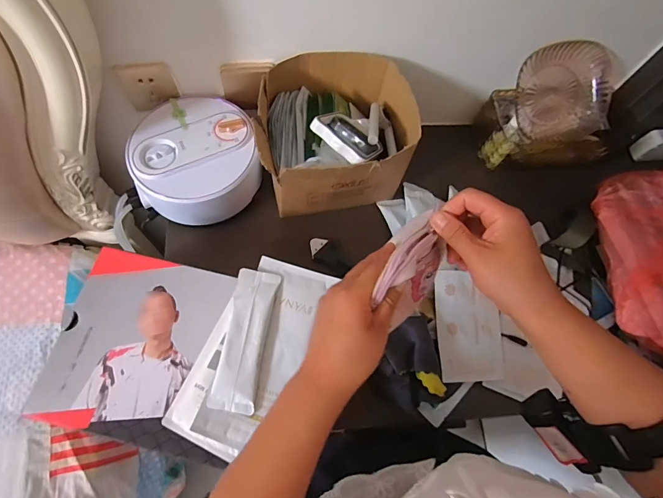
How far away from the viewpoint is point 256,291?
1.458ft

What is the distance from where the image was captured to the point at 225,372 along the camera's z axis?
0.404 metres

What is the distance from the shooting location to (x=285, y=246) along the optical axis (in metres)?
0.603

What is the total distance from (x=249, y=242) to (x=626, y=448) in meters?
0.487

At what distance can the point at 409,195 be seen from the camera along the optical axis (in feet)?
2.031

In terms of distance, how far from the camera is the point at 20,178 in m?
0.539

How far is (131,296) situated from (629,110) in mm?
861

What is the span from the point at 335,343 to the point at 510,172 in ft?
1.860

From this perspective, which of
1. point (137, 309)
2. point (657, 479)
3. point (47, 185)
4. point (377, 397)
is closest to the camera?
point (657, 479)

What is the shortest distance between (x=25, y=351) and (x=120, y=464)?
301 mm

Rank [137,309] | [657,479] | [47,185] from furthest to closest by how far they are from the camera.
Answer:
[47,185] > [137,309] > [657,479]

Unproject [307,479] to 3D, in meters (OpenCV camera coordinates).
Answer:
(-0.019, 0.174, 0.282)

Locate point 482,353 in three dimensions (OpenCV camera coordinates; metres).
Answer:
(0.214, 0.149, 0.550)

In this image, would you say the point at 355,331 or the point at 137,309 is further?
the point at 137,309

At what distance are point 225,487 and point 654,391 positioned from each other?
320 millimetres

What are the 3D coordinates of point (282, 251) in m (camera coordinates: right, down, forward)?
(-0.083, 0.004, 0.596)

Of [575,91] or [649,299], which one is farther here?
[575,91]

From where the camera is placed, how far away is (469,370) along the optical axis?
53.9cm

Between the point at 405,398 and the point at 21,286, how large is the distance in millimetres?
755

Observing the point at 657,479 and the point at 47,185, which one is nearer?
the point at 657,479

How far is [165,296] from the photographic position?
44.5 cm

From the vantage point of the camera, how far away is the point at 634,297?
549 mm

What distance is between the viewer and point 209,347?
0.425m
